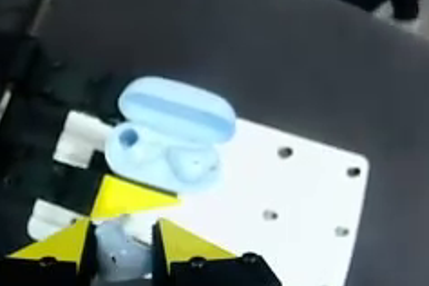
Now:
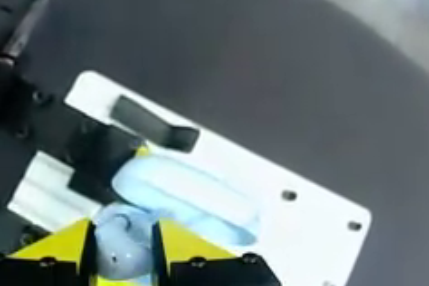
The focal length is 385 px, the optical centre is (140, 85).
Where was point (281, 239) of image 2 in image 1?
[285, 193]
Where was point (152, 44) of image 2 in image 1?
[142, 42]
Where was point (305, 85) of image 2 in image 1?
[282, 56]
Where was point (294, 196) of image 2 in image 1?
[290, 152]
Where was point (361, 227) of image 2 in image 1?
[360, 172]
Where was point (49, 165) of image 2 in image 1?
[69, 157]
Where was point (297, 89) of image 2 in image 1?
[276, 60]
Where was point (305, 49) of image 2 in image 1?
[277, 26]
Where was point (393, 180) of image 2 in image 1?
[383, 127]
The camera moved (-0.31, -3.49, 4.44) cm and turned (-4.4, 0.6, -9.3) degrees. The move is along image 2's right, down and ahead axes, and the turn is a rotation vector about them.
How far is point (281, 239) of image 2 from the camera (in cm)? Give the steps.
Match in image 1: (285, 193)
Lens distortion: too large to triangulate
Depth by eye ≈ 28.6 cm
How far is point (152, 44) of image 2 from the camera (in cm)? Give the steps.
Match in image 1: (142, 42)
Lens distortion: small
Corrected for the turn = (142, 42) rotated by (4.4, -0.6, 9.3) degrees = (147, 12)
Parallax in y = 12 − 44 = -32 px
Pixels from centre = 12 − 85 = -73 px
Depth = (focal length × move down − pixels from centre × move ahead) / parallax = (385 × (-3.49) − (-73) × 4.44) / (-32) = (-1343.65 − (-324.12)) / (-32) = -1019.53 / (-32) = 31.9 cm
